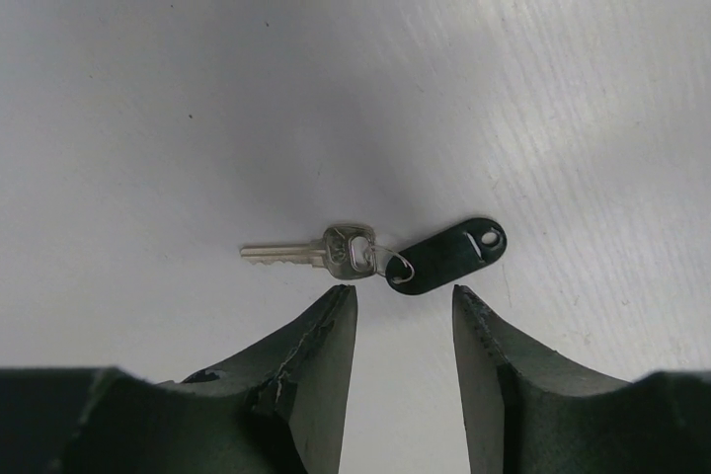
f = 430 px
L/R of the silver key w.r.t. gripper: Left
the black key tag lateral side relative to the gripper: Right
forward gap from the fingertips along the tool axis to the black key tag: 0.8 inches
